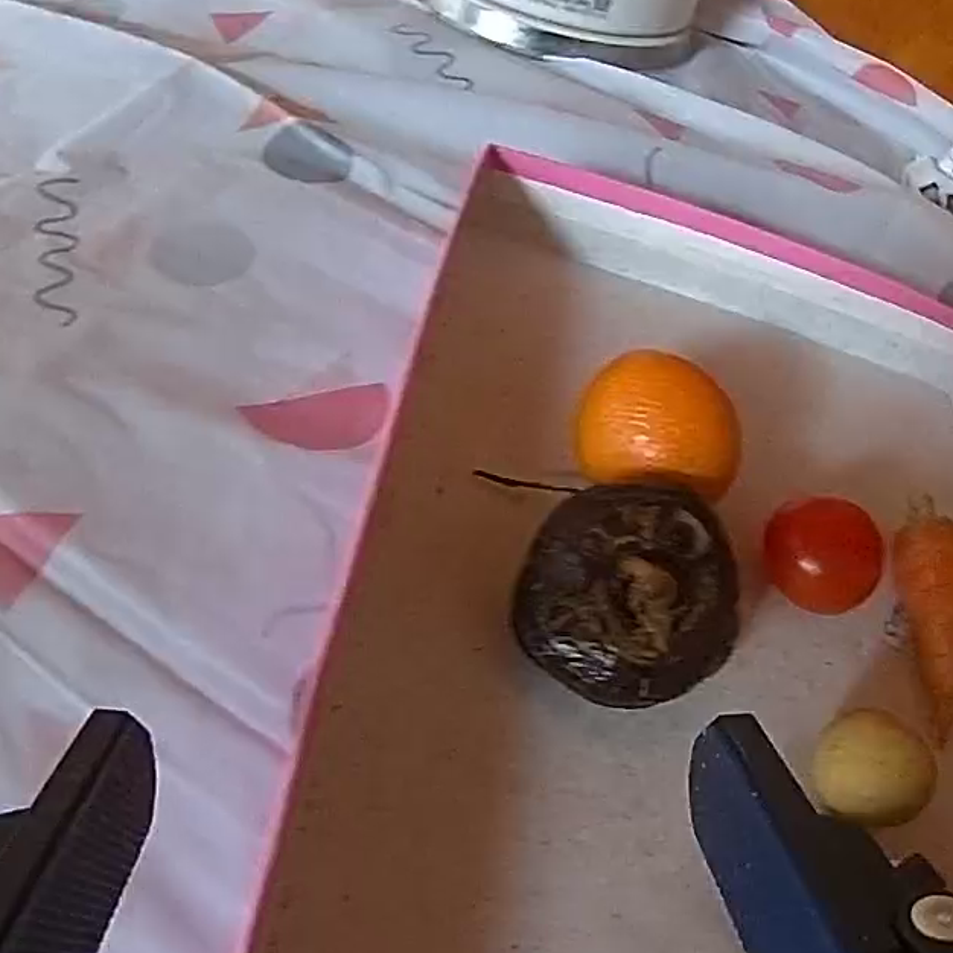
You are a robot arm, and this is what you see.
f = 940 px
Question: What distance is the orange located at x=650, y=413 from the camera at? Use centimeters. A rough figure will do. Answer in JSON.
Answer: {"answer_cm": 20}

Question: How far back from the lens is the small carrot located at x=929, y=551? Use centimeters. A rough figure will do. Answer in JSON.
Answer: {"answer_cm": 21}

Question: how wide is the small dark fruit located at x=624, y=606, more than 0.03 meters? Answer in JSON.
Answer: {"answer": true}

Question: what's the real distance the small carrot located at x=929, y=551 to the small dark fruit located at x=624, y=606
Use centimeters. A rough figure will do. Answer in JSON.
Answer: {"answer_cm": 10}

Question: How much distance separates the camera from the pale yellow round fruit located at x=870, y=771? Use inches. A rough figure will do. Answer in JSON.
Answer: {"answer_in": 7}

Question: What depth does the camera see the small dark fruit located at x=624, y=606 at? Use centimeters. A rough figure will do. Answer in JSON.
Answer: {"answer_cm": 17}

